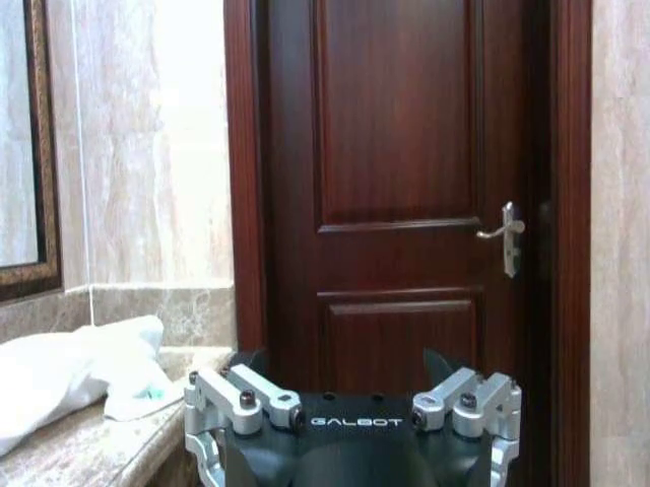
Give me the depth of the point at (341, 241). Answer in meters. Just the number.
0.907
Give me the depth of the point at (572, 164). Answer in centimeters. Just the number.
74.0
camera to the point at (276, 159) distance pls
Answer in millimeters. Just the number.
905
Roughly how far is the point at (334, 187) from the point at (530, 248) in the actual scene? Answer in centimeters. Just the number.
52.4
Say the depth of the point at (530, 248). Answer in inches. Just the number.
33.5
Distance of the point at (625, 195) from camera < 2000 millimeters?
yes
